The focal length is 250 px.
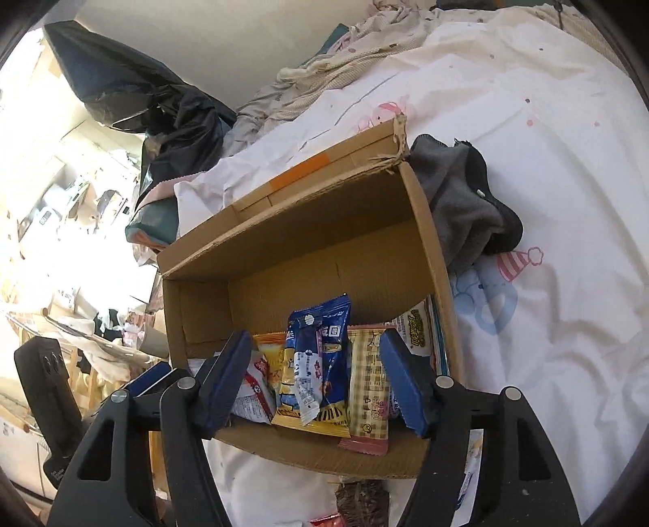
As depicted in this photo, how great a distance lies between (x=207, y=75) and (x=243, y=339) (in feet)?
5.548

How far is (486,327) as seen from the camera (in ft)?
0.584

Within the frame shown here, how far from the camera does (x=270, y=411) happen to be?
0.689ft

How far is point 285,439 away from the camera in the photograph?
18.4cm

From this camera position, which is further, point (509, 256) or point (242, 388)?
point (242, 388)

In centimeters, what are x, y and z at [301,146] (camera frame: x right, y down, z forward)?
(-2.9, -28.4, 52.7)

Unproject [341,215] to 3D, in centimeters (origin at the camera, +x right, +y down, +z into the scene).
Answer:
(2.0, -4.0, 18.1)

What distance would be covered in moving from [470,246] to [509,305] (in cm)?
6.5

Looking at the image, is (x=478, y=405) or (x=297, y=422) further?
(x=297, y=422)

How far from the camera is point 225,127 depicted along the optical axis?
1.041 meters

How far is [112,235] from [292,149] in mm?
2724

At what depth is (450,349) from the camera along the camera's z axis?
10.2 cm

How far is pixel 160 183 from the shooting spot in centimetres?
53.2

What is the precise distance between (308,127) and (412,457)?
68.8cm

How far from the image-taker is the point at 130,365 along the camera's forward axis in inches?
46.39

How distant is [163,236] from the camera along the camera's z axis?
540 mm

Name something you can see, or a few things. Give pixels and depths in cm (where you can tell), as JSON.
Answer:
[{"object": "yellow checked packet", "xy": [367, 384], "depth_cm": 15.6}, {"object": "open cardboard box", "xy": [429, 251], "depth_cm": 11.0}, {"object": "blue packet", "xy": [336, 371], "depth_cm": 17.3}, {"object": "black bag", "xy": [134, 93], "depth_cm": 60.8}, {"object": "grey cloth", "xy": [466, 202], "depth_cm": 18.1}, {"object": "cluttered floor", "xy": [61, 243]}]

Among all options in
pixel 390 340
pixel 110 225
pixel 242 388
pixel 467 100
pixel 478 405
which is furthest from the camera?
pixel 110 225
